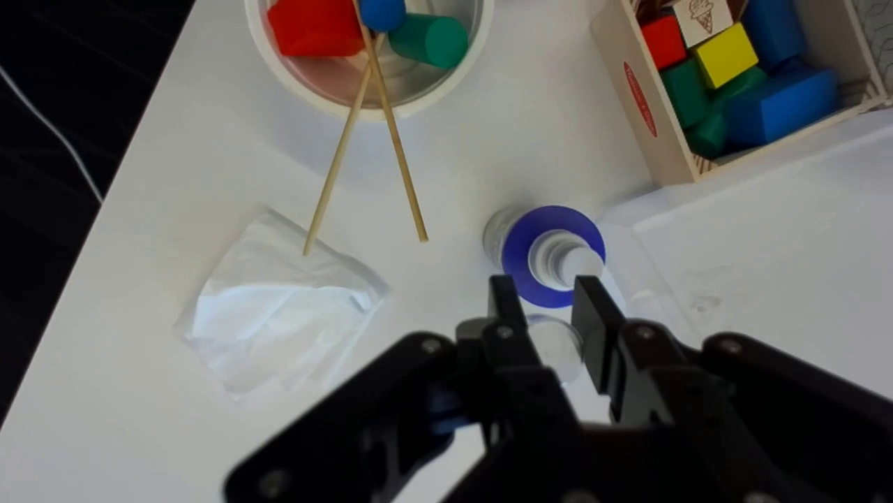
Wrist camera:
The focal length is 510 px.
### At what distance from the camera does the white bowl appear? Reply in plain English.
Around 13.4 inches.

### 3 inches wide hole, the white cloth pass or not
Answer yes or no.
no

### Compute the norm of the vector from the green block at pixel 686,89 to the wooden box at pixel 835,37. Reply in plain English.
About 3.9 inches, straight-line.

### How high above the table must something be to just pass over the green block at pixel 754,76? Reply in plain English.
It reaches 1.2 inches.

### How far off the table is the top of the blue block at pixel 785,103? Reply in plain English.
It reaches 2.2 inches.

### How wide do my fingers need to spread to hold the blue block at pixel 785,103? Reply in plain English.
The blue block at pixel 785,103: about 1.5 inches.

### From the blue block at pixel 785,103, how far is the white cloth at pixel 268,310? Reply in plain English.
Around 14.9 inches.

